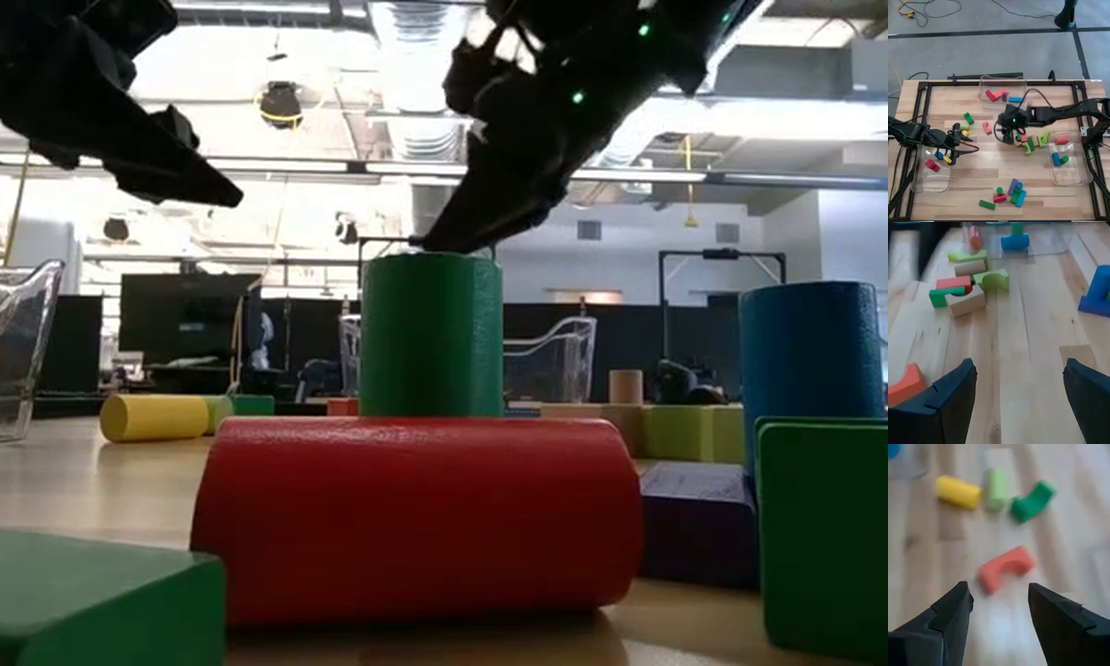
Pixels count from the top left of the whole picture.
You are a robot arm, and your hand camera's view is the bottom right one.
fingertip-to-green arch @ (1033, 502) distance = 21 centimeters.
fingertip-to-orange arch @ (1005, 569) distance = 13 centimeters.
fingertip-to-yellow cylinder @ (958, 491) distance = 20 centimeters.
